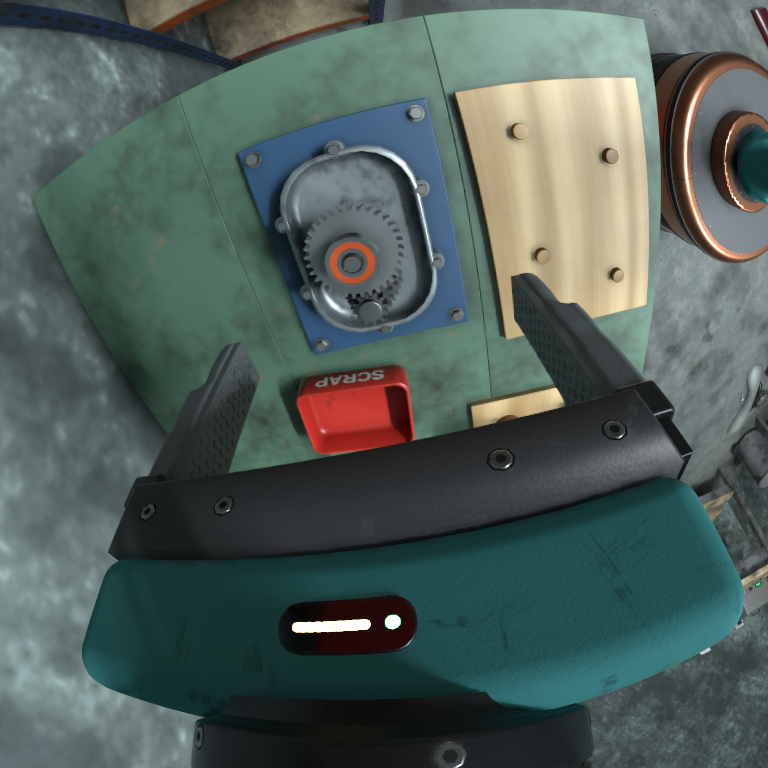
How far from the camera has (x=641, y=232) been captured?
28.6 cm

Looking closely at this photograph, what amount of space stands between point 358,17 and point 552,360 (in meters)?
1.067

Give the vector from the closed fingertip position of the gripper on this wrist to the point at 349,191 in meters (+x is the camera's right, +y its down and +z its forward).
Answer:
(-0.023, -0.123, 0.114)

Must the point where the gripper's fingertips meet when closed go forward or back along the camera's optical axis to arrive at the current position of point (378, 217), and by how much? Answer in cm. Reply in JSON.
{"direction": "forward", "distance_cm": 6.3}

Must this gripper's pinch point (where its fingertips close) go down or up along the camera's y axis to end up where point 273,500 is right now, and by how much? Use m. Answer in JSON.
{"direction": "down", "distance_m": 0.043}

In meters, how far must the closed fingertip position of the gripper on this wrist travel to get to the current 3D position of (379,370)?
0.222

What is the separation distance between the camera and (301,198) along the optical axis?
0.267 m

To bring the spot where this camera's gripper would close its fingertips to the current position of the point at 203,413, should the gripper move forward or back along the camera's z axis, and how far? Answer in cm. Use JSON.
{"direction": "back", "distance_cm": 3.5}

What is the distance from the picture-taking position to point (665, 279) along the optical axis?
3.938 ft

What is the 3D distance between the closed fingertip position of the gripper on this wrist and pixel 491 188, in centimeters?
20.0

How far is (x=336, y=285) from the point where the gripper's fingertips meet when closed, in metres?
0.102

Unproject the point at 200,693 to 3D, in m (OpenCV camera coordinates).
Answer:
(-0.026, 0.044, 0.037)

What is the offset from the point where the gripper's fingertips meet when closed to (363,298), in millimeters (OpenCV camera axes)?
(-11, -34, 97)

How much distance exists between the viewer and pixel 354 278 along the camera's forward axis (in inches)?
8.61

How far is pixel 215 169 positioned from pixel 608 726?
10.052 ft

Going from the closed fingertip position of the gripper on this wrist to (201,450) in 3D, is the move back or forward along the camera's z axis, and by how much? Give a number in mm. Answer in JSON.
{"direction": "back", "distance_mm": 43}

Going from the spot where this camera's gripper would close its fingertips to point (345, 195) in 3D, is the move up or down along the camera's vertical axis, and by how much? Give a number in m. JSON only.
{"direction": "up", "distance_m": 0.121}

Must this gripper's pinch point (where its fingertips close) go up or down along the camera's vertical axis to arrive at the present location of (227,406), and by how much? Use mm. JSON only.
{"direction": "down", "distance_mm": 30}

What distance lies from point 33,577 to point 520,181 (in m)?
0.523

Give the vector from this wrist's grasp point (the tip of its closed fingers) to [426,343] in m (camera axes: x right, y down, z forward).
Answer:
(0.044, -0.017, 0.218)
